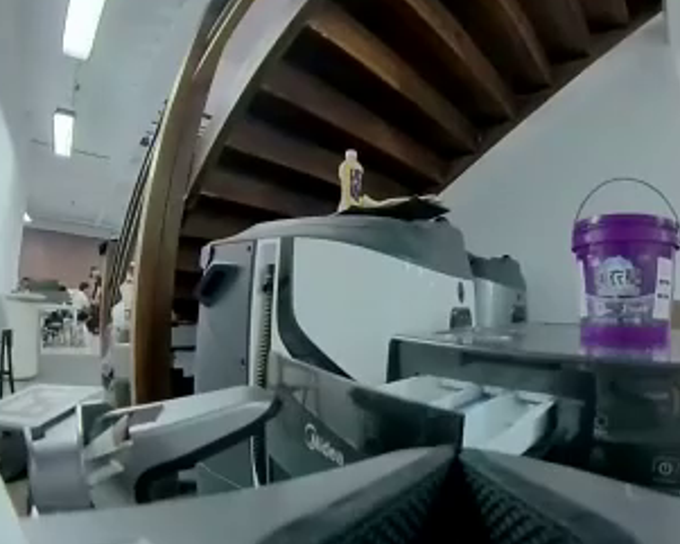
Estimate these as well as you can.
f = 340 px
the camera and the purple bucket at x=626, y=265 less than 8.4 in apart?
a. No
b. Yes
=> a
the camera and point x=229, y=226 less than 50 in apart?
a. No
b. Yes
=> a
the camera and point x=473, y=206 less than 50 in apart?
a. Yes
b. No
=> b
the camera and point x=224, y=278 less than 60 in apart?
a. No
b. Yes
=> b
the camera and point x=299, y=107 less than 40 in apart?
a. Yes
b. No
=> b
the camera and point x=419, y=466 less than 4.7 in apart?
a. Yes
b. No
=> a
